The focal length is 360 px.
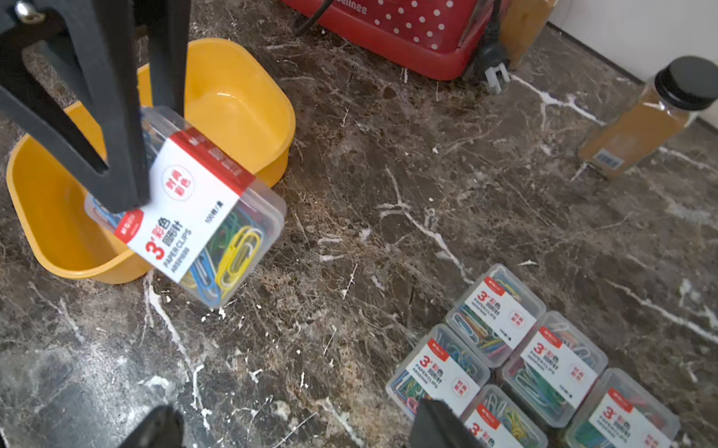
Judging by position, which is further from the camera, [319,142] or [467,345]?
[319,142]

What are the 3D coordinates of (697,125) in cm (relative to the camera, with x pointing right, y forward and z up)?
(36.1, 45.9, 10.2)

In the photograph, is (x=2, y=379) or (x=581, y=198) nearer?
(x=2, y=379)

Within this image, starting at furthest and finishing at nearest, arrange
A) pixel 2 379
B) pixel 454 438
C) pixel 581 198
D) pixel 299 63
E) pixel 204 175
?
pixel 299 63 > pixel 581 198 > pixel 2 379 > pixel 204 175 > pixel 454 438

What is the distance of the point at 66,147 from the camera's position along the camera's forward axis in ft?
0.355

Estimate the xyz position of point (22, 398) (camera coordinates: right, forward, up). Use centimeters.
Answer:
(-28.5, 26.1, -13.9)

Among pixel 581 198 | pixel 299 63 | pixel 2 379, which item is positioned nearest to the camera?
pixel 2 379

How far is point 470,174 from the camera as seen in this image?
39.9cm

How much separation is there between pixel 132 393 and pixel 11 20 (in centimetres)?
28.4

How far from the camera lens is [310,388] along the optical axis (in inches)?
11.80

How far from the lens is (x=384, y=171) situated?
1.273ft

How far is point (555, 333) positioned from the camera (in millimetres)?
321

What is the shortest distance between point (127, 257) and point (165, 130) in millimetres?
181

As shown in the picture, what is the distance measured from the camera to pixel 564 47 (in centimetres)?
48.5

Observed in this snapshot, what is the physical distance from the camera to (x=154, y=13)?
0.130 m

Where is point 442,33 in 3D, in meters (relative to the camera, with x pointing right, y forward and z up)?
(0.082, 0.388, 0.184)

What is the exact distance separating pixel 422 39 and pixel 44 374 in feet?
1.559

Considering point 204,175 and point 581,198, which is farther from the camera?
point 581,198

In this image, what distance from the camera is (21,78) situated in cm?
10.2

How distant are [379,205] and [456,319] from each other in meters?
0.122

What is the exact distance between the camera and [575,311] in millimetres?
357

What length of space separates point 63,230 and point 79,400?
14.0 centimetres
